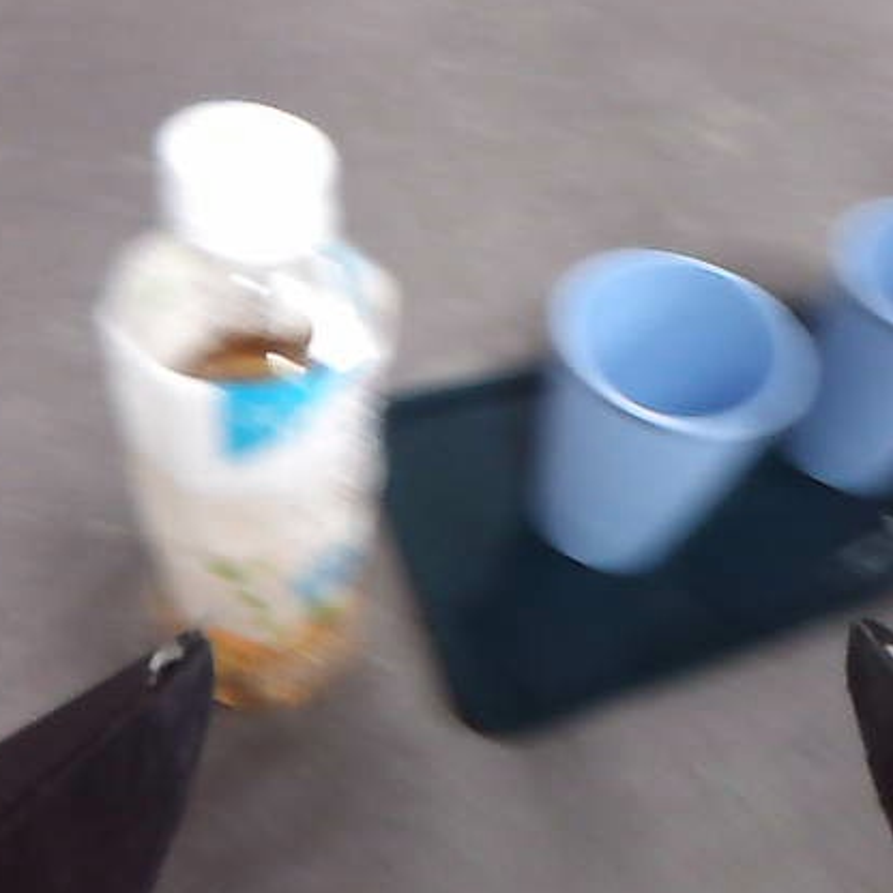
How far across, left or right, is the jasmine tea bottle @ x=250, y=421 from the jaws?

Roughly 6.4 cm left for the jasmine tea bottle @ x=250, y=421.

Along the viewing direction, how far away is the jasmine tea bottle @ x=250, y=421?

I'd say 21.5 cm.

